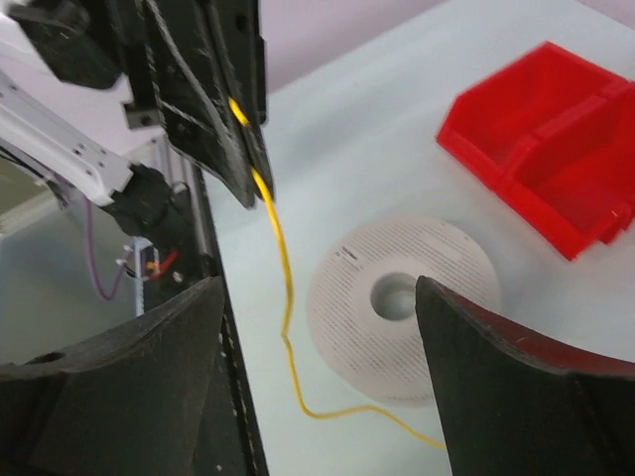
As viewed by the camera, the gripper fingers sit, relative to the red tray located at (543, 131), on the left.
In this photo, the way the red tray located at (543, 131) must go, left or right, to reach the white spool is left.
The way the red tray located at (543, 131) must go, vertically in the frame, to land at the white spool is down.
